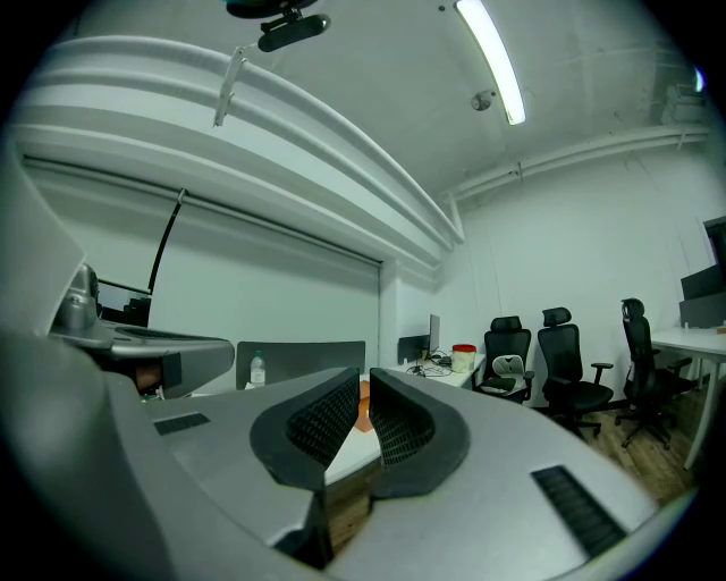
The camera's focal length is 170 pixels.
> Which is nearest the camera out of the spot at (394, 165) and the spot at (453, 335)?
the spot at (394, 165)
> Which is nearest the camera out of the spot at (228, 309) and the spot at (317, 218)?
the spot at (228, 309)
> Which is nearest the camera out of the spot at (464, 362) and the spot at (241, 230)?
the spot at (241, 230)
> The spot at (436, 276): less than 200 inches from camera?
yes
> Work out how far the spot at (317, 218) is from the spot at (241, 230). (in inches)
around 20.9 inches
> Say how far the spot at (394, 165) is from the spot at (453, 335). (in inches)
around 82.1 inches
> Give me the direct distance from the spot at (228, 309) to the spot at (436, 276). (in inches)
around 96.8 inches
